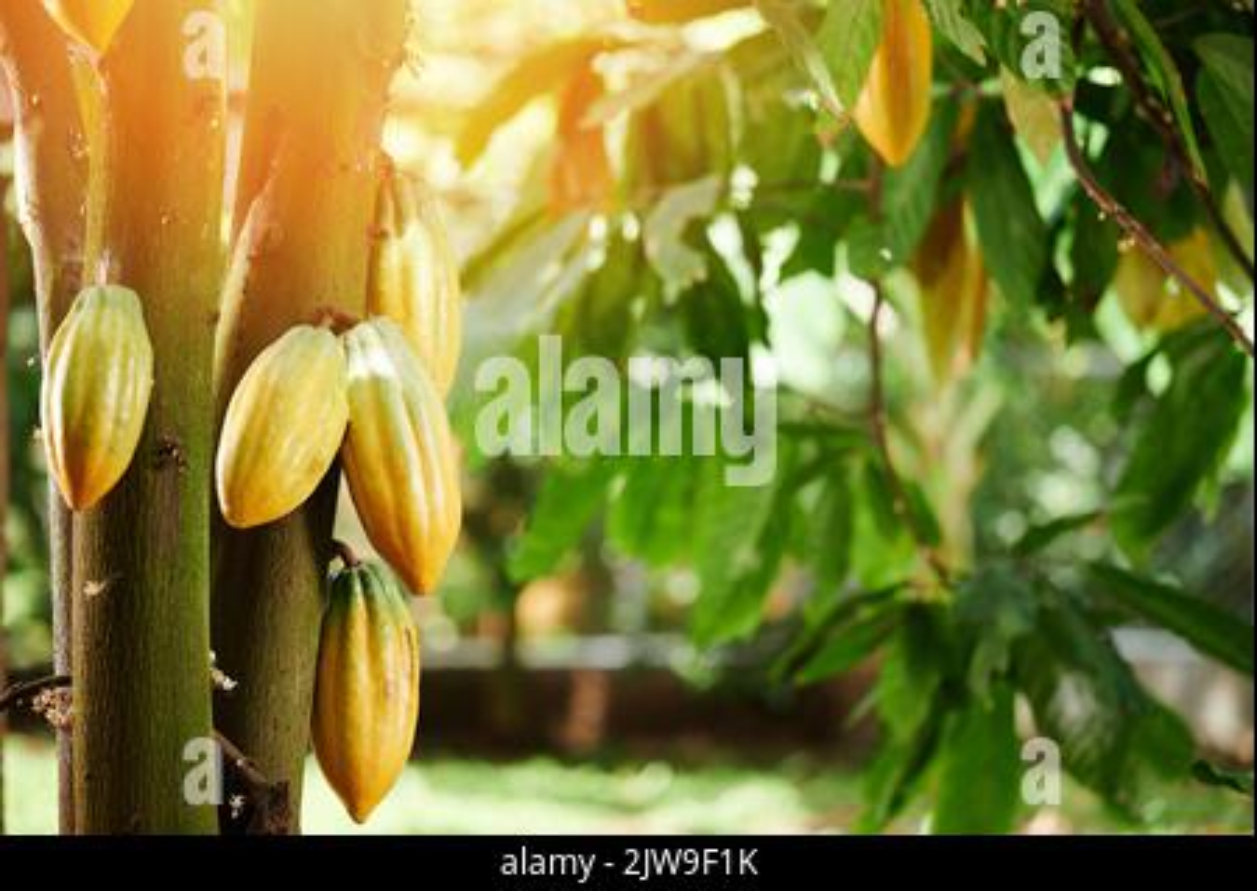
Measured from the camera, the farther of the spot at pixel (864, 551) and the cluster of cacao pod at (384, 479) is the spot at pixel (864, 551).
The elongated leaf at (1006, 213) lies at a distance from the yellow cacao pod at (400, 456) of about 1.09 m.
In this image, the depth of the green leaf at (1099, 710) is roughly 2.64 m.
